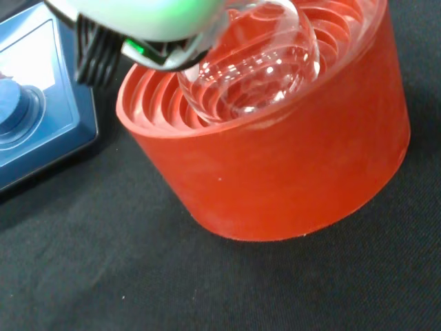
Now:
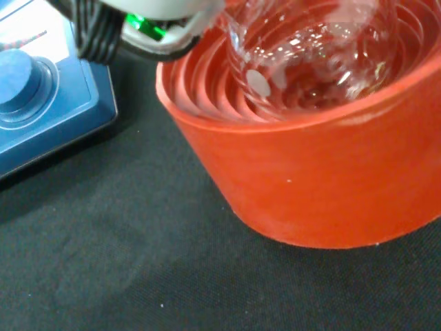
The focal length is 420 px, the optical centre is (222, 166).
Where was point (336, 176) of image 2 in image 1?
[256, 173]
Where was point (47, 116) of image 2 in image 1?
[33, 138]
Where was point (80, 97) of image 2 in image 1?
[63, 120]
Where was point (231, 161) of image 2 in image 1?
[173, 164]
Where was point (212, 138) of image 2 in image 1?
[155, 145]
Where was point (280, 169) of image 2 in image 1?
[210, 169]
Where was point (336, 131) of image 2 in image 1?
[247, 134]
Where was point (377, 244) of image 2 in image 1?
[304, 235]
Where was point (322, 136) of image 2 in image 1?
[237, 139]
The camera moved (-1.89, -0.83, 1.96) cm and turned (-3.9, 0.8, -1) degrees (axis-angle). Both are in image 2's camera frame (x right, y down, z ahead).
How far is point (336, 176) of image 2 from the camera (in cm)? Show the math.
Match in image 1: (256, 173)
Lens distortion: small
Corrected for the turn = (256, 173) rotated by (3.9, -0.8, 1) degrees = (250, 145)
Parallax in x = 250 - 336 = -86 px
Pixels from centre = 250 - 222 = 28 px
Depth = (focal length * move right - pixels from centre * move ahead) / parallax = (420 * (-1.89) - 28 * 1.96) / (-86) = (-793.8 - 54.88) / (-86) = -848.68 / (-86) = 9.9 cm
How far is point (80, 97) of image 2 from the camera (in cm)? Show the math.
Match in image 1: (63, 120)
Lens distortion: small
Corrected for the turn = (63, 120) rotated by (3.9, -0.8, 1) degrees = (56, 88)
Parallax in x = 56 - 80 = -24 px
Pixels from centre = 56 - 222 = -166 px
Depth = (focal length * move right - pixels from centre * move ahead) / parallax = (420 * (-1.89) - (-166) * 1.96) / (-24) = (-793.8 - (-325.36)) / (-24) = -468.44 / (-24) = 19.5 cm
